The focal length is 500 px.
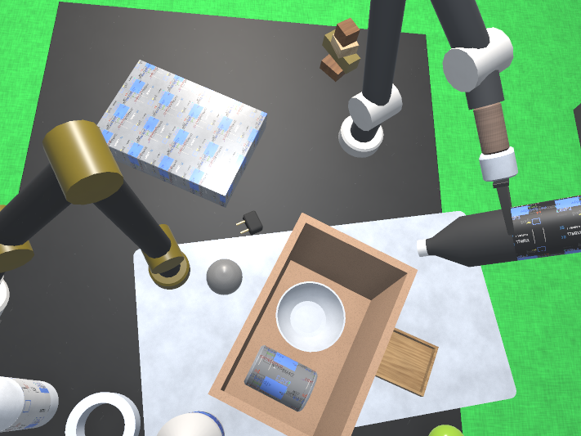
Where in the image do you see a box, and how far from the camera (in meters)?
(181, 132), 0.986 meters

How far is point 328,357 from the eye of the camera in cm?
92.1

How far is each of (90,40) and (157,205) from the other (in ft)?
1.387

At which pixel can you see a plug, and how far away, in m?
(251, 222), 0.973 m

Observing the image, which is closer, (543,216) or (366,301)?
(543,216)

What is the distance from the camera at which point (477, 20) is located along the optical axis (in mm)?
724

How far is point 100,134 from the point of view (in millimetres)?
496

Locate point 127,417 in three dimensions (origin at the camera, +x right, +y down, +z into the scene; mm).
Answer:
(-266, 326, 810)

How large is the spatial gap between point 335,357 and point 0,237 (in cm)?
59.6

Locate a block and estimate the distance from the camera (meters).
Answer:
(346, 32), 1.037 meters

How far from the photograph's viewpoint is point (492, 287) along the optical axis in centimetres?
171.4

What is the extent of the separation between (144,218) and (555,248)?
0.610 meters

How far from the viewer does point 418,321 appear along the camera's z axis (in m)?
0.966

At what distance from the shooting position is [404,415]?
902mm

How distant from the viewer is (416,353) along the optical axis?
941 millimetres

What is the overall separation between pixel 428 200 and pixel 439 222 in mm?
53

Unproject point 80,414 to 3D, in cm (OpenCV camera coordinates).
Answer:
(-34.1, 31.8, 80.4)

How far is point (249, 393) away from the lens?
88.5cm

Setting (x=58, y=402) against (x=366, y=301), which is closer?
(x=58, y=402)
